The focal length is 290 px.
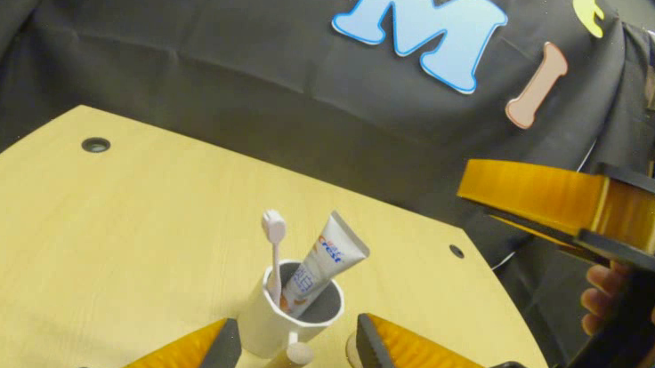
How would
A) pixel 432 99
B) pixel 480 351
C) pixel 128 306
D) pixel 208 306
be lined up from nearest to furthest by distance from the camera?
1. pixel 128 306
2. pixel 208 306
3. pixel 480 351
4. pixel 432 99

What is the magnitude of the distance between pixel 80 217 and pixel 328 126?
0.579 m

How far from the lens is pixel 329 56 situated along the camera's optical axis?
0.610 meters

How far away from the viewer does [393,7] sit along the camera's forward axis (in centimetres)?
56.0

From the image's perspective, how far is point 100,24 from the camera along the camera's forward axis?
44.5 cm

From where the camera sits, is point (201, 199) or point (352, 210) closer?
point (201, 199)

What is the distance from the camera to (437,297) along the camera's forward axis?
53.0cm

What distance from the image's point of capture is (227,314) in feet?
0.971

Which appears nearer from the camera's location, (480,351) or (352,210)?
(480,351)

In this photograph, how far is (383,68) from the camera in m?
0.640

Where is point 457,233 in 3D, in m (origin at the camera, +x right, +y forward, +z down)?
(0.457, 0.904, 0.188)

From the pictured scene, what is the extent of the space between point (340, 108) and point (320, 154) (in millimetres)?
142

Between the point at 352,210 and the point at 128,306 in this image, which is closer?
the point at 128,306

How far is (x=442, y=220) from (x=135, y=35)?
3.604 feet

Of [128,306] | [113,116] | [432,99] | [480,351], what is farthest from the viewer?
[432,99]

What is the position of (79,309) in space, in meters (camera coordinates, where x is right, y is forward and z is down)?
(-0.257, 0.186, 0.153)

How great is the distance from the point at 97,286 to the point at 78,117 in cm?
49.5

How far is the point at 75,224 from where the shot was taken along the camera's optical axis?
0.265 metres

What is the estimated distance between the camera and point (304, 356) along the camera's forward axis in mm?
183

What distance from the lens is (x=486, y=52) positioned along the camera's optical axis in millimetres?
634

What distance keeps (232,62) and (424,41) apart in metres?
0.476

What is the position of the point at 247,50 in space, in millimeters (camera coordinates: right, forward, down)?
(-174, 575, -355)

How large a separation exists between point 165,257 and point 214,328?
0.256 m
